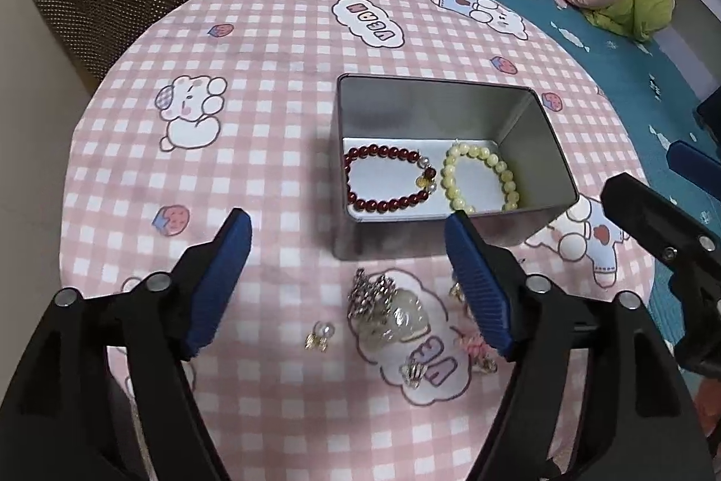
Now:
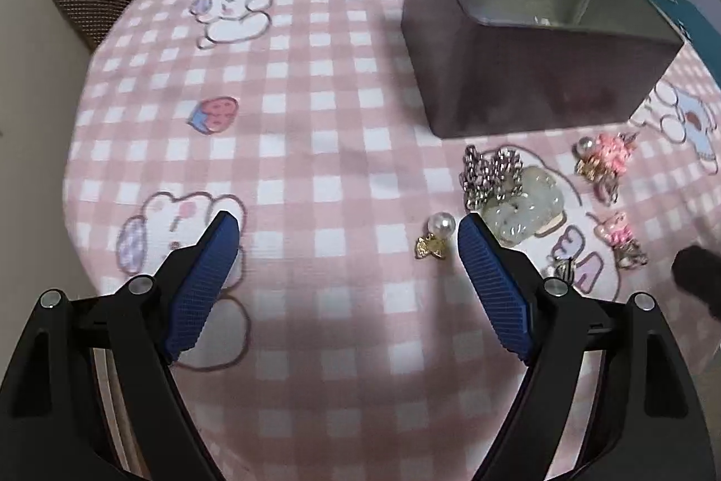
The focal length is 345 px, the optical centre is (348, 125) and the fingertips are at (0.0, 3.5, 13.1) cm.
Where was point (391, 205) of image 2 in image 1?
[293, 310]
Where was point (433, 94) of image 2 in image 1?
[336, 226]
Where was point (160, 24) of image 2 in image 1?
[129, 113]
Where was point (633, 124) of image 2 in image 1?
[527, 246]
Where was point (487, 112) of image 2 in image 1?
[382, 241]
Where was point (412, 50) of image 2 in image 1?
[331, 176]
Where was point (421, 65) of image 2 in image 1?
[335, 194]
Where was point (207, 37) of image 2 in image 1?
[168, 138]
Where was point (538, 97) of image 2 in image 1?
[430, 229]
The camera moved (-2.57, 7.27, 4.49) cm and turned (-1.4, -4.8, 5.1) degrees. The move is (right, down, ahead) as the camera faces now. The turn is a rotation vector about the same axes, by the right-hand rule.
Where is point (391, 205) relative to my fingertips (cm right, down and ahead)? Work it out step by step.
Match in image 1: (293, 310)
Lens distortion: too large to triangulate
Estimated depth ~ 14.0 cm
Right of the camera = (x - centre x) * depth / focal length = (391 - 348) * 14.0 / 345 = 1.7 cm
Down from the camera = (y - centre y) * depth / focal length = (205 - 125) * 14.0 / 345 = 3.2 cm
Offset = (right, down, depth) - fingertips = (1.7, 3.2, 14.0) - (0.0, 3.5, 13.1) = (1.7, -0.3, 0.9) cm
Would the fingertips close on that exact spot? maybe
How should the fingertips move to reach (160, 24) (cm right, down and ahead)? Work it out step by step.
Match in image 1: (129, 113)
Lens distortion: too large to triangulate
Estimated depth ~ 21.7 cm
Right of the camera ~ -13.8 cm
Down from the camera ~ -7.4 cm
Offset = (right, down, depth) - fingertips = (-13.8, -7.4, 21.7) - (0.0, 3.5, 13.1) = (-13.8, -10.9, 8.6) cm
Would the fingertips close on that exact spot? no
